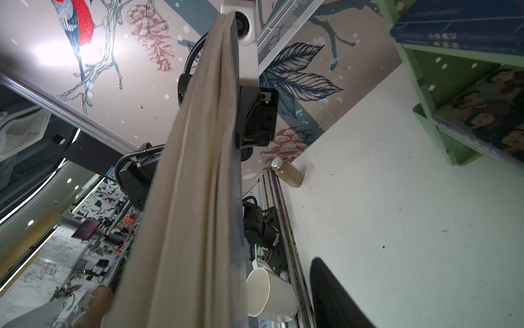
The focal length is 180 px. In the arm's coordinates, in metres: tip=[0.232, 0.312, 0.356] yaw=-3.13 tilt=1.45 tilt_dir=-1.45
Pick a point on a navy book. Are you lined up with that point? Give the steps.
Navy book: at (477, 25)
Spot straight below the gripper: below the picture
Gap right in the picture: about 0.178 m
Gap up in the picture: about 0.111 m
Picture right, in the arm's axes = (cos(yaw), sin(yaw)) = (cos(-3.13), sin(-3.13)) = (-1.000, -0.012)
Picture up, in the arm's axes = (-sin(yaw), cos(yaw)) = (0.012, -1.000)
Move = gap right * picture right + gap up * picture up = 0.178 * (-1.000, -0.012) + 0.111 * (0.012, -1.000) = (-0.177, -0.113) m
Target = tip + move = (0.232, 0.312) + (-0.177, -0.113) = (0.055, 0.199) m
Length of the move = sqrt((-0.177)^2 + (-0.113)^2) = 0.210 m
Lined up (within 0.02 m)? 0.210 >= 0.02, so no
